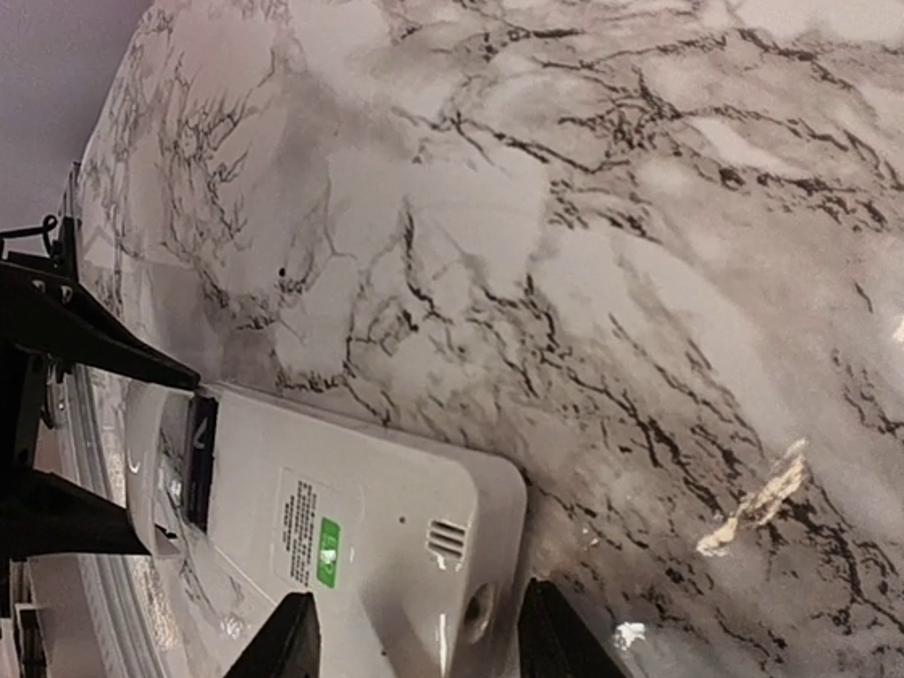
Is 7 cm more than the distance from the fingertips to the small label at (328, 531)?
yes
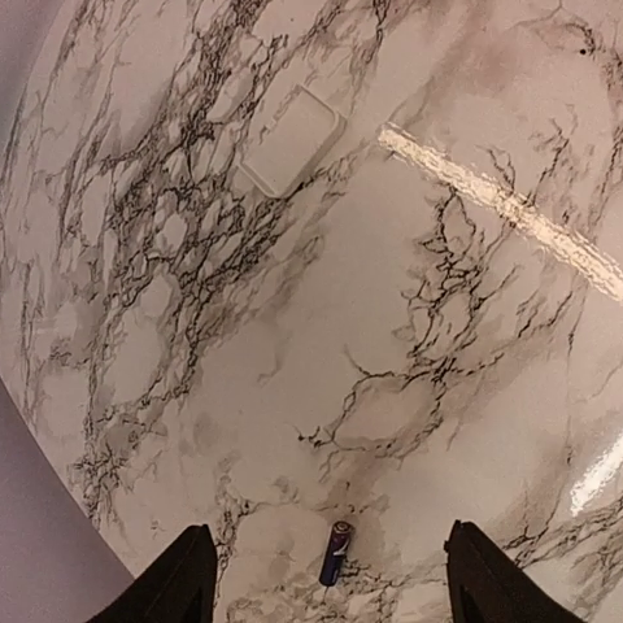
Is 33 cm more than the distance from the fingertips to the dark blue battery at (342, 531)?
yes
